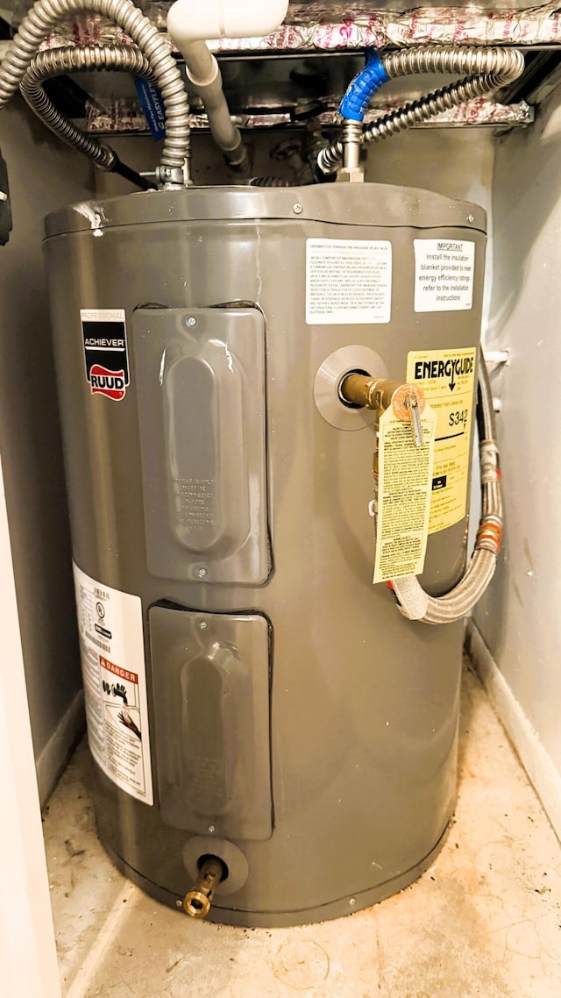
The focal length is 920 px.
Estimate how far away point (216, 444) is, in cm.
88.0
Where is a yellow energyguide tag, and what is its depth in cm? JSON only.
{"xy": [450, 426], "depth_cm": 97.2}
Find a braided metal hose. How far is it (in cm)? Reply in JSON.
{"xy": [483, 539], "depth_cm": 110.5}
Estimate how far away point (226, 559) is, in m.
0.91
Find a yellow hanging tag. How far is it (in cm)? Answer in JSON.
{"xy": [402, 495], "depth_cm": 88.5}
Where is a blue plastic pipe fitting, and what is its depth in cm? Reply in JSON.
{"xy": [364, 89], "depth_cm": 98.6}
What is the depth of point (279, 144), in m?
1.35
